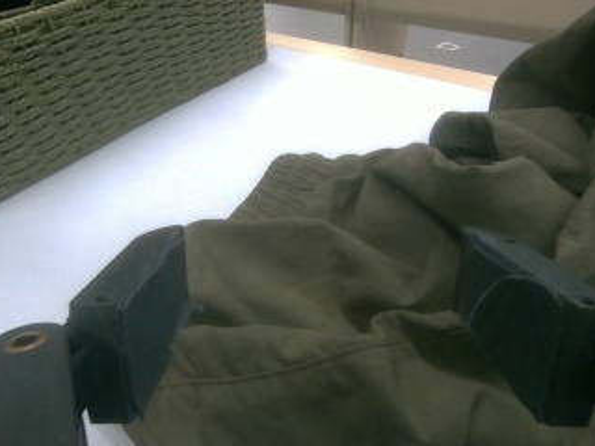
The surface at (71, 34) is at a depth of 316 millimeters.
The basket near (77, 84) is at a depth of 334 millimeters.
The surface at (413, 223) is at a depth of 190 millimeters.
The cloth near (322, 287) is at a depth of 187 millimeters.
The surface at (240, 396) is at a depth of 142 millimeters.
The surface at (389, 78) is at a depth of 466 millimeters.
